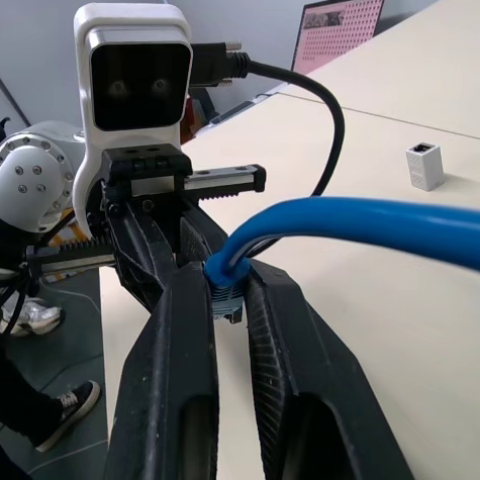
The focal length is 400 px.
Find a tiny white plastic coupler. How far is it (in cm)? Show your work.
Location: (423, 165)
Endpoints: (421, 142), (430, 190)
Size in pixels = sqrt((430 - 421)^2 + (190 - 142)^2) = 49 px
Physical size: about 4.0 cm
Distance from the camera = focal length * physical size / size in pixels = 400 * 4.0 / 49 = 32.7 cm
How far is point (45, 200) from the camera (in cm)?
25.2
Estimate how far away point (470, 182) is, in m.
0.308
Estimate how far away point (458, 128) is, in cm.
36.8
